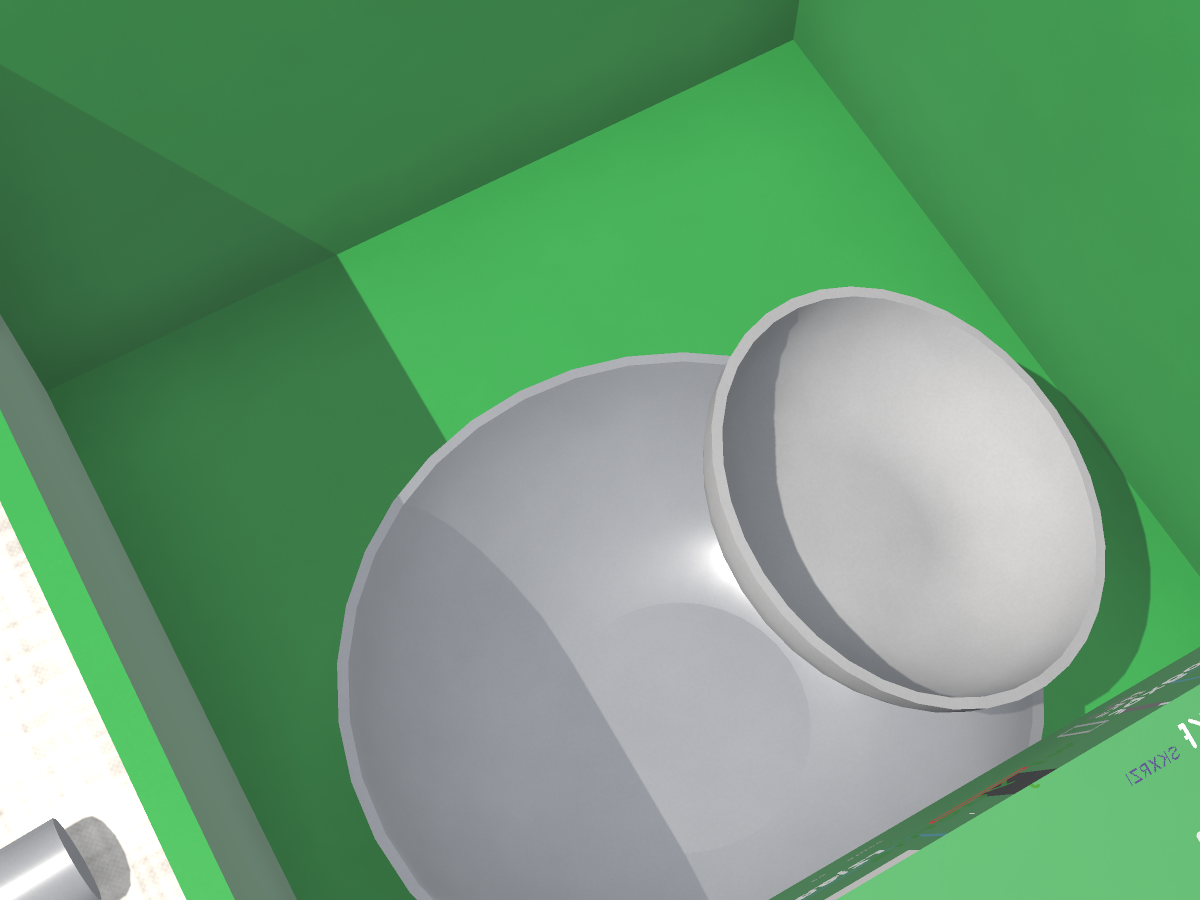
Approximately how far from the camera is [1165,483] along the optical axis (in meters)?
0.559

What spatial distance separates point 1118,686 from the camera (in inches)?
21.72

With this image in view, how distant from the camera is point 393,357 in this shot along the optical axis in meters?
0.599

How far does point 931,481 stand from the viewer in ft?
1.679

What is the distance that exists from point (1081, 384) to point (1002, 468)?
8.3cm

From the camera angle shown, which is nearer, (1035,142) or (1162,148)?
(1162,148)

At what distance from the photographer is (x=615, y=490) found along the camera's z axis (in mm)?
557

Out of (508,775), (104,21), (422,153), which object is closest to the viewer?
(104,21)

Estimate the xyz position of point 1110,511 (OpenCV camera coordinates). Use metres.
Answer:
(0.161, 0.019, 0.576)

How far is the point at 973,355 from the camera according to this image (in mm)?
506

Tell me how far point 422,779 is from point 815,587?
0.125m

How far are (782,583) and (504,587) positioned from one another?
0.348 feet

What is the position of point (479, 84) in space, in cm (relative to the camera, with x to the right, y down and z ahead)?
(-3.8, -11.5, 57.8)

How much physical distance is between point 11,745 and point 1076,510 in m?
0.317

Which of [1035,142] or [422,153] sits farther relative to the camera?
[422,153]

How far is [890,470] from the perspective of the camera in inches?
19.99

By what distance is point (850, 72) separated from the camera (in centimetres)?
62.5
